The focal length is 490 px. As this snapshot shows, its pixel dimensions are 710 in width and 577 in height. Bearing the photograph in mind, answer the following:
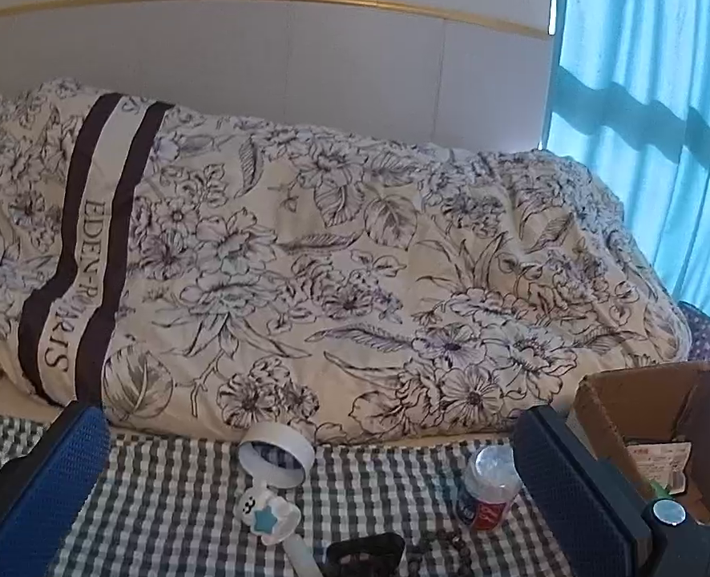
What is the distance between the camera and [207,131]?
2.742 ft

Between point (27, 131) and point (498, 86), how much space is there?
3.741 ft

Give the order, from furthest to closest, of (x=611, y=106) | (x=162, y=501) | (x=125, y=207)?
(x=611, y=106) > (x=125, y=207) > (x=162, y=501)

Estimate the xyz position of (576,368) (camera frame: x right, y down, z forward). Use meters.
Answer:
(0.302, 0.109, 0.618)

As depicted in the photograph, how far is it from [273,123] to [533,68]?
2.589 ft

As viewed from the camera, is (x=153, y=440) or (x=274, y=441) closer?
(x=274, y=441)

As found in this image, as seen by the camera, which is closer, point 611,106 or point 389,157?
point 389,157

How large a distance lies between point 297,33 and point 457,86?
44.1cm

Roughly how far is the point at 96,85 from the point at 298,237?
795 millimetres

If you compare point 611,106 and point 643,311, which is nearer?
point 643,311

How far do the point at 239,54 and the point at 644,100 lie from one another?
1280mm

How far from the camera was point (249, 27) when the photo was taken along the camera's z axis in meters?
1.090

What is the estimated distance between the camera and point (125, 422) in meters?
0.528

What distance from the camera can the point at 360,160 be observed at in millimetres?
848

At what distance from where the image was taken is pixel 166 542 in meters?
0.420

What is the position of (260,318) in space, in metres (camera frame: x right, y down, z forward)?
(-0.126, 0.041, 0.658)

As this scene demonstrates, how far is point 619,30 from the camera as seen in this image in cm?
125.2

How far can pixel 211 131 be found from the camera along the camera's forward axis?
833 mm

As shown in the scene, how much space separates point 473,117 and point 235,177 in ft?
2.472

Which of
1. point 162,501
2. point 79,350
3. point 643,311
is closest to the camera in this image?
point 162,501

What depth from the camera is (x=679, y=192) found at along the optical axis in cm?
151.1

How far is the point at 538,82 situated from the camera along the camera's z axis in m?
1.233

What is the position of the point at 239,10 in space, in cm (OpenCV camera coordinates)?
(-27.7, -69.2, 106.7)
